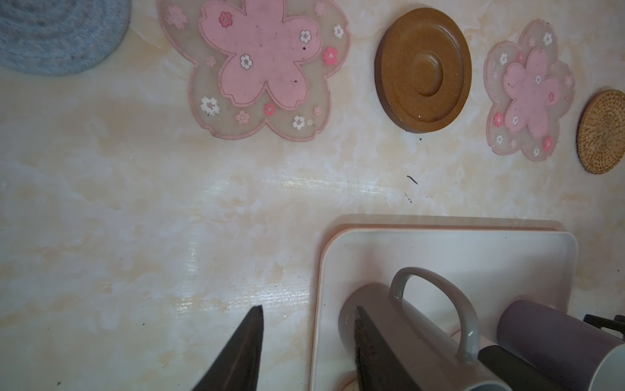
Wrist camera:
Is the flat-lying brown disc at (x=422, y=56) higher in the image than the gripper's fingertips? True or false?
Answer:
true
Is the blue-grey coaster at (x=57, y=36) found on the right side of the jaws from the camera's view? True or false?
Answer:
false
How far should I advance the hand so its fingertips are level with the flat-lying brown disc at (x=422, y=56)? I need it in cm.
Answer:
19.0 cm
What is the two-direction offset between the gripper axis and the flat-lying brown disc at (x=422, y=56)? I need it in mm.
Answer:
right: 114 mm, up: 103 mm
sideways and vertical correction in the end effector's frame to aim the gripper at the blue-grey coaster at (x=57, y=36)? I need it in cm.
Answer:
left: 16.8 cm, up: 10.9 cm
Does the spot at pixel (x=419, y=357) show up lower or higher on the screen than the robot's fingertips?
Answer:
lower
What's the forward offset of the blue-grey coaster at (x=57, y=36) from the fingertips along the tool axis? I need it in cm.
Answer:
11.2 cm
